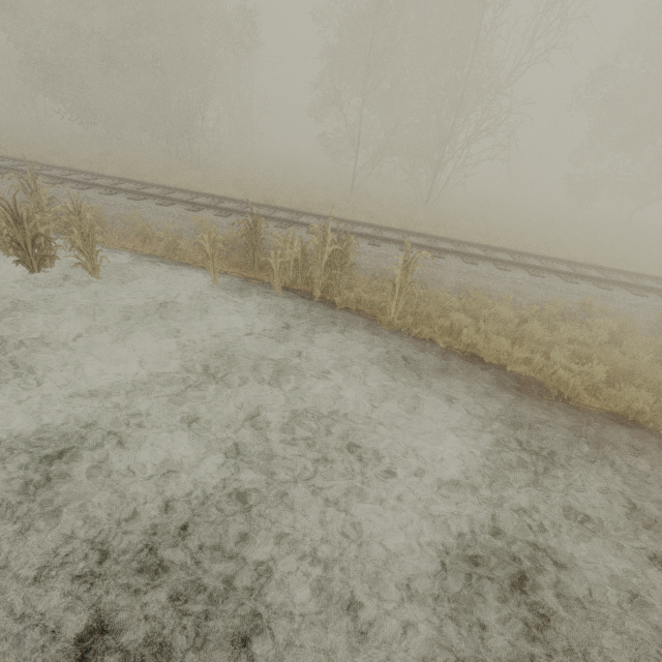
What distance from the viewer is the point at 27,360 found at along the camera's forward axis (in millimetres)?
5164

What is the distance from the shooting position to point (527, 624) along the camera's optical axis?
312 cm

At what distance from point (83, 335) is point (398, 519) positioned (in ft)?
19.5

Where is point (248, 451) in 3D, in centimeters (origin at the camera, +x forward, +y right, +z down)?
(433, -108, 158)

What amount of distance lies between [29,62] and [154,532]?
32339 millimetres

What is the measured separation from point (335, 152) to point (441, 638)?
1201 inches

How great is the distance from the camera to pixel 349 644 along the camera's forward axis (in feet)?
9.23

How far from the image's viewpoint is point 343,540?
3537 millimetres

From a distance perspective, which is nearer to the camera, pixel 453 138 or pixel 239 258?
pixel 239 258

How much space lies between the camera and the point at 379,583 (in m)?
3.23

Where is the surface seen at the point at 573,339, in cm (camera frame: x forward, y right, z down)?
(770, 564, 20)

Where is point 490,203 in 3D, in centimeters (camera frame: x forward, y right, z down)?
(2584, 1248, -997)

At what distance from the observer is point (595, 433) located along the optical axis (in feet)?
17.7

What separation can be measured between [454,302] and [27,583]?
25.4 feet

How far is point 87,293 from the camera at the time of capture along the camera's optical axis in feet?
23.2

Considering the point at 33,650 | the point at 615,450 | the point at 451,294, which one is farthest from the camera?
the point at 451,294

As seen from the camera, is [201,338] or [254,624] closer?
[254,624]

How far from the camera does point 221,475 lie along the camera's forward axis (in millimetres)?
3986

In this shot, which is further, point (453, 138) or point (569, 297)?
point (453, 138)

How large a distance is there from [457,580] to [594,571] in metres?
1.61

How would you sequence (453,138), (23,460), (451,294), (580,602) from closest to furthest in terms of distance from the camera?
(580,602)
(23,460)
(451,294)
(453,138)

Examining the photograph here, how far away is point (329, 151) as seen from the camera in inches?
1113
